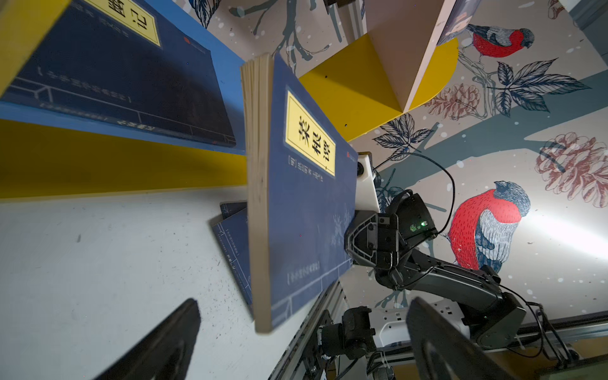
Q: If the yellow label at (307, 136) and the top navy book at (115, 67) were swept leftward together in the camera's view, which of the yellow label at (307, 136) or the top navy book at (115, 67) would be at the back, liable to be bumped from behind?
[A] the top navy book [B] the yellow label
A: [B]
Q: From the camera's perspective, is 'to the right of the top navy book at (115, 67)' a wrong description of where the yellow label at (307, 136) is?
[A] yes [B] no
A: [B]
